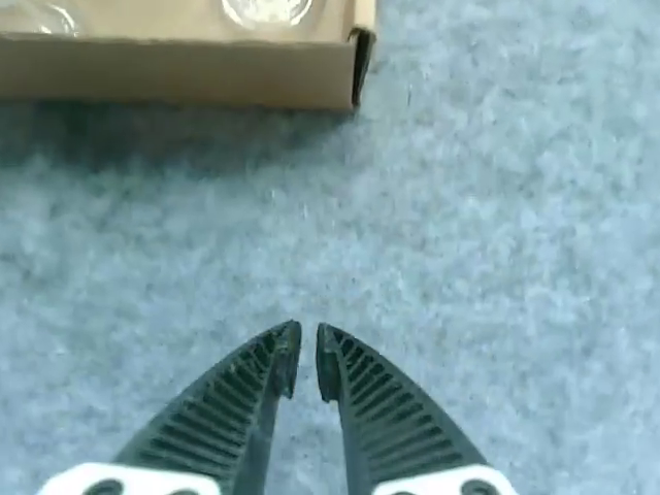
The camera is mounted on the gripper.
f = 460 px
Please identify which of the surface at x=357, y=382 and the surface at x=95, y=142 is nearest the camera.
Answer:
surface at x=357, y=382
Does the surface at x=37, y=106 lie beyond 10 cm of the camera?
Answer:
yes
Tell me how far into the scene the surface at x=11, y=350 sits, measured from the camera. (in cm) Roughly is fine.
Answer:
14
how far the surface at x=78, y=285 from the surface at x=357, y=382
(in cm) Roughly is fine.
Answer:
10
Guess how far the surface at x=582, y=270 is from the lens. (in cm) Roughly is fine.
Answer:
15
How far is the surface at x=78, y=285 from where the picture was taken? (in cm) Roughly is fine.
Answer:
15
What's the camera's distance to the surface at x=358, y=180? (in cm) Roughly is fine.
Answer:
15
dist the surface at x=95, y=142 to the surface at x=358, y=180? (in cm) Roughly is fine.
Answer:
9
